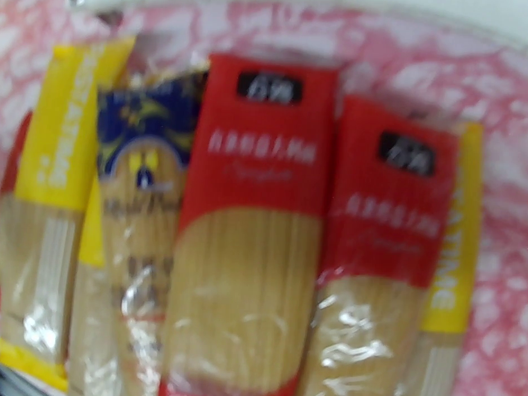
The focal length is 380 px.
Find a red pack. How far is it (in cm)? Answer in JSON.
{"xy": [264, 134], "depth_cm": 21.0}
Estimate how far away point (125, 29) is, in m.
0.347
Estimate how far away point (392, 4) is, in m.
0.200
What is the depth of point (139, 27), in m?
0.341
